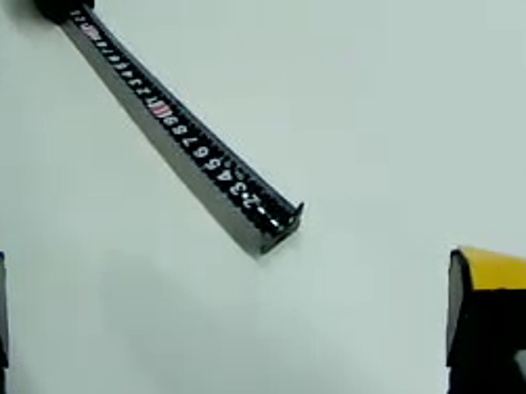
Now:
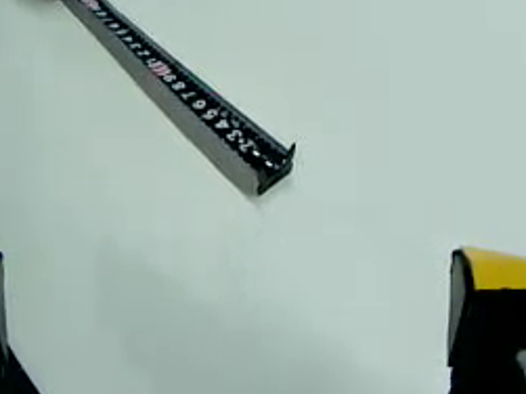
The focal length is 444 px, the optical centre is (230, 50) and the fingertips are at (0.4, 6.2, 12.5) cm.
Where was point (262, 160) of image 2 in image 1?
[267, 219]
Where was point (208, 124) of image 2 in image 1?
[210, 176]
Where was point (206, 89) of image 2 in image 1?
[209, 135]
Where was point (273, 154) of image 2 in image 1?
[279, 211]
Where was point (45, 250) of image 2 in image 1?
[45, 274]
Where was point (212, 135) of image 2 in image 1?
[214, 187]
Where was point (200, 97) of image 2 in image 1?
[202, 144]
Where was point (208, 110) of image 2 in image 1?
[210, 158]
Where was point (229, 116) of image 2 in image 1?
[233, 167]
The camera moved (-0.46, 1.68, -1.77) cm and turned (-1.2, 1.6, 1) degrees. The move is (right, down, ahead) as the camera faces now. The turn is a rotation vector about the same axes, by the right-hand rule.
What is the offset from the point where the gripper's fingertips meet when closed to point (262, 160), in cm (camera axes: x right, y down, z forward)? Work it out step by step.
In image 1: (267, 219)
Lens distortion: too large to triangulate
Depth ≈ 21.8 cm
Right of the camera ≈ 1.6 cm
Down from the camera ≈ 5.6 cm
From the fingertips = (right, down, depth) − fingertips = (1.6, 5.6, 21.8) − (0.4, 6.2, 12.5) = (1.2, -0.6, 9.3) cm
Between the fingers? no
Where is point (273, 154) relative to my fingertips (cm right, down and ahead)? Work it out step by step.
In image 1: (279, 211)
Lens distortion: too large to triangulate
Depth ≈ 22.0 cm
Right of the camera ≈ 2.2 cm
Down from the camera ≈ 5.3 cm
From the fingertips = (right, down, depth) − fingertips = (2.2, 5.3, 22.0) − (0.4, 6.2, 12.5) = (1.8, -0.9, 9.5) cm
Between the fingers? no
